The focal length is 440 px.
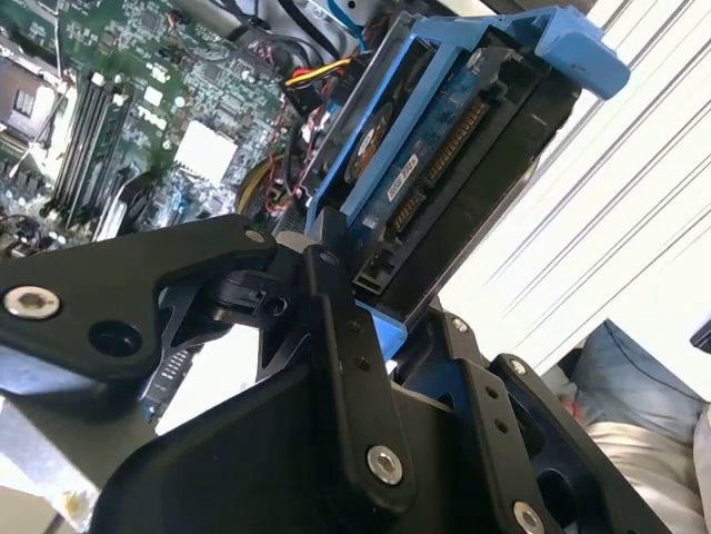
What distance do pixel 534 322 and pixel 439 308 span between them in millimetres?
420

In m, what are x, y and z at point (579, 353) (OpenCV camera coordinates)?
(0.458, 0.177, 0.889)

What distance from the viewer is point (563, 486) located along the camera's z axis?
0.09 m

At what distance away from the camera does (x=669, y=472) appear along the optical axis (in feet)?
2.46

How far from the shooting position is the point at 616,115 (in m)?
0.40

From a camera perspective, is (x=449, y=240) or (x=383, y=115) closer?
(x=449, y=240)

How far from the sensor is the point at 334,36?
357 mm

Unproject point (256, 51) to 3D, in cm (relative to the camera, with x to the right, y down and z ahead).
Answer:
(-8.0, -17.4, 35.5)

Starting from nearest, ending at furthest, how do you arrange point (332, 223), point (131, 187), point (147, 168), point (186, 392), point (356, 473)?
point (356, 473), point (332, 223), point (131, 187), point (147, 168), point (186, 392)

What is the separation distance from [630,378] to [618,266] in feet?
1.52

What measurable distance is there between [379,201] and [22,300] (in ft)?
0.30

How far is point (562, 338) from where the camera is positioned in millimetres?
515

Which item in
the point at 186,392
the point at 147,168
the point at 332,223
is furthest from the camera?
the point at 186,392

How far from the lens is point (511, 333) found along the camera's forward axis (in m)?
0.51

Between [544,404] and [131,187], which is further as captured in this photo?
[131,187]

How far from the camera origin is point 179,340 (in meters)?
0.10

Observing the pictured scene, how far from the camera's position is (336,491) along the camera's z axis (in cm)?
6.1

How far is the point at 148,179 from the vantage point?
39.2 centimetres

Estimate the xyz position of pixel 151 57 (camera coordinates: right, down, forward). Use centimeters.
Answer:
(-17.0, -17.5, 36.4)

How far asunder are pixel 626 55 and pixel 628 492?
0.41 m

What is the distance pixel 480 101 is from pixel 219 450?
0.303 ft

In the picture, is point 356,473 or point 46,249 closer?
point 356,473

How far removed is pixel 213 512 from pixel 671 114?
48.2 centimetres
